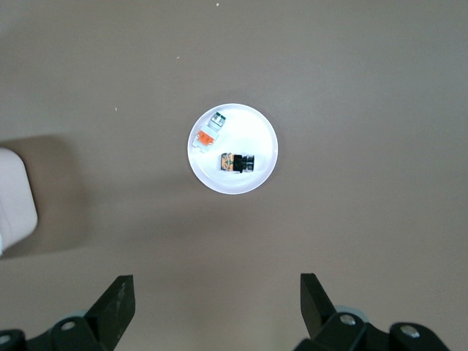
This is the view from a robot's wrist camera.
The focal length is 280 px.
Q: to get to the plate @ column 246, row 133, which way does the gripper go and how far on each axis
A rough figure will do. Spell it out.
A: right thirty-six millimetres, then up ninety-nine millimetres, then forward four hundred thirty-four millimetres
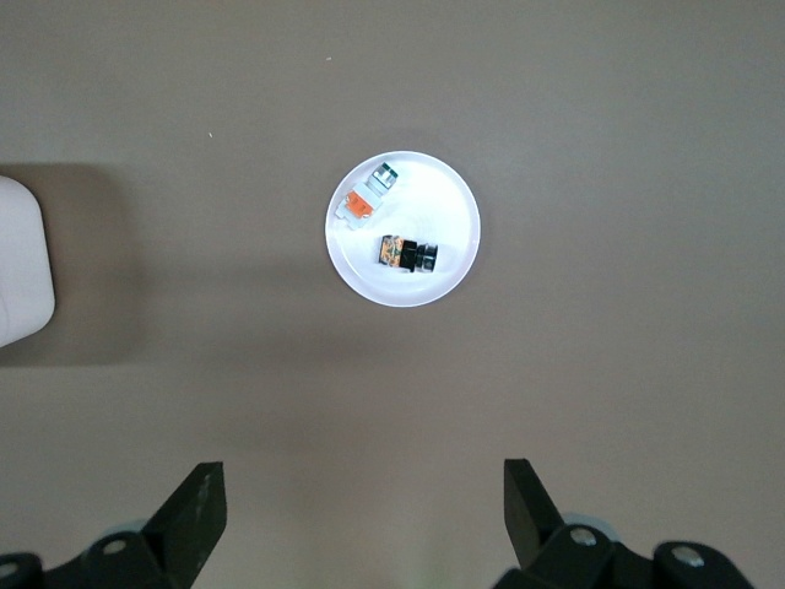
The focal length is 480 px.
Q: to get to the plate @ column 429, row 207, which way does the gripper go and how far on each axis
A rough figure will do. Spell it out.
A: right fifty-six millimetres, then up one hundred eighteen millimetres, then forward four hundred twenty-four millimetres
